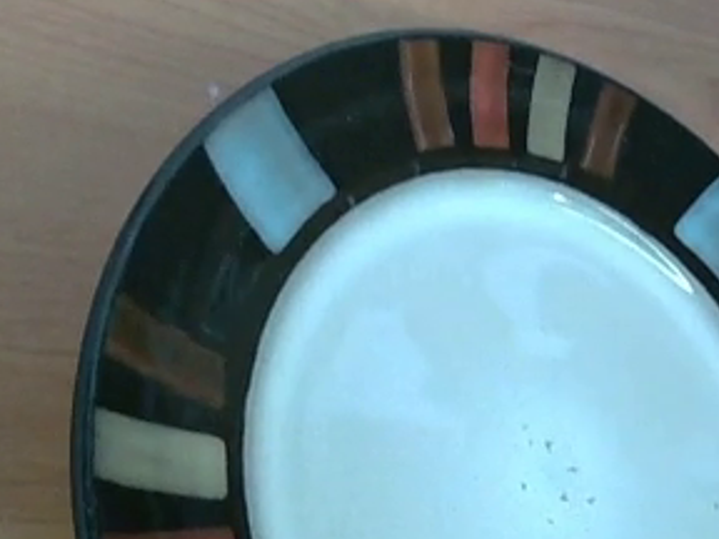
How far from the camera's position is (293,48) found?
298 millimetres

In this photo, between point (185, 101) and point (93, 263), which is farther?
point (185, 101)

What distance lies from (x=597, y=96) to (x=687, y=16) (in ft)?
0.491

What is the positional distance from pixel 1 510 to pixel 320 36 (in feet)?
0.533

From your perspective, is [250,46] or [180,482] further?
[250,46]

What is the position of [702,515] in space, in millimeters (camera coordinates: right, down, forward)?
(88, 63, 238)

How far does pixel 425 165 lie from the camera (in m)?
0.244

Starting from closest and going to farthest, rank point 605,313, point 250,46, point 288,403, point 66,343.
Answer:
point 288,403 < point 66,343 < point 605,313 < point 250,46

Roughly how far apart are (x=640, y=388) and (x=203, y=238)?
12.3 cm

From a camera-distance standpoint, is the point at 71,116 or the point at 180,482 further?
the point at 71,116

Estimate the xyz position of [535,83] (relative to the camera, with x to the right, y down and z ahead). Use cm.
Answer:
(4.7, -4.9, 25.7)

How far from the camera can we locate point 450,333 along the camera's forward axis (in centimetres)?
23.6

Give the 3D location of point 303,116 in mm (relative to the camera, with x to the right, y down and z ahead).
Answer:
(-11, -33, 219)

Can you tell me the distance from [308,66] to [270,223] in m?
0.036

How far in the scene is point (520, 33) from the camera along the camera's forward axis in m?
0.341

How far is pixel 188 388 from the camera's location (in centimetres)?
18.9

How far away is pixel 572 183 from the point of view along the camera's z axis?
26.6cm

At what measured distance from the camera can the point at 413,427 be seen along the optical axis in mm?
221

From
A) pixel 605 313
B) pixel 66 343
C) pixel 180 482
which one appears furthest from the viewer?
pixel 605 313

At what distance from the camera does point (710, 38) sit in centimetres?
38.6

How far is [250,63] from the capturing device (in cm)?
28.9

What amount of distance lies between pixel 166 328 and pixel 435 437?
0.070m

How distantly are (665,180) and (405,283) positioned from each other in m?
0.088
